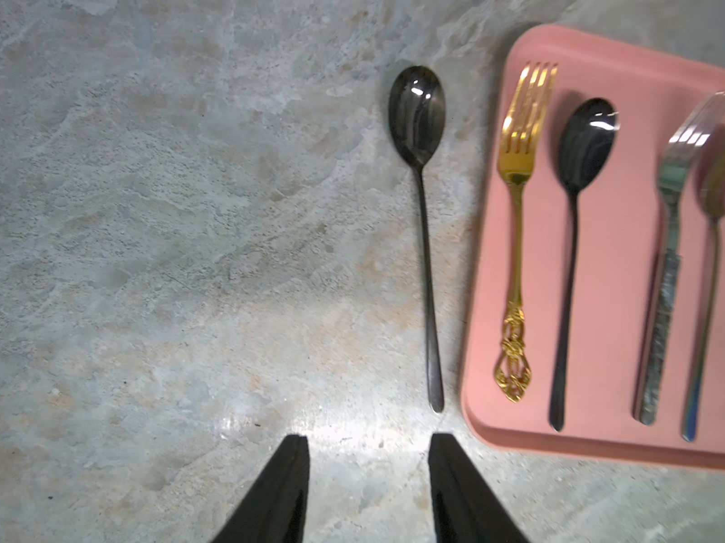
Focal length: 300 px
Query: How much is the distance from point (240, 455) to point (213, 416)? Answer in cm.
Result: 3.0 centimeters
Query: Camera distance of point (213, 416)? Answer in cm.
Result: 19.8 centimeters
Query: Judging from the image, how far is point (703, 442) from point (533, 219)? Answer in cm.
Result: 20.7 centimeters
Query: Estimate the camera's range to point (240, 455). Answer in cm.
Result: 19.9 centimeters
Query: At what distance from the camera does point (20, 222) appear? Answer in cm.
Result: 19.0 centimeters
